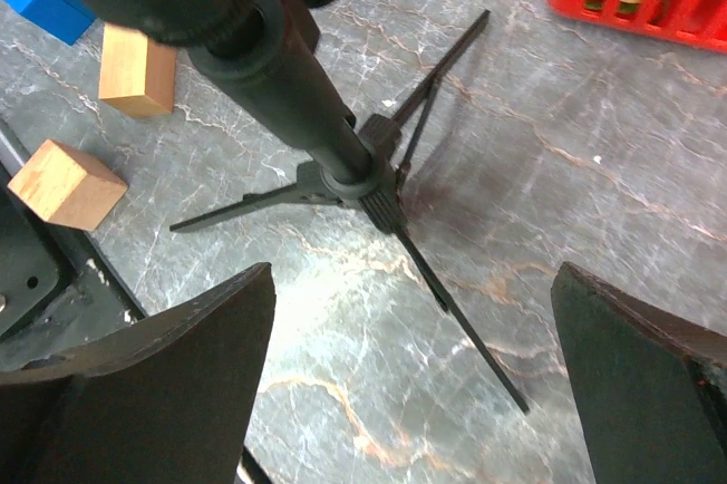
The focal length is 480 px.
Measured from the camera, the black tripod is 5.7 cm away.
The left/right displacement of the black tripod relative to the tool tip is 2.2 cm to the left.
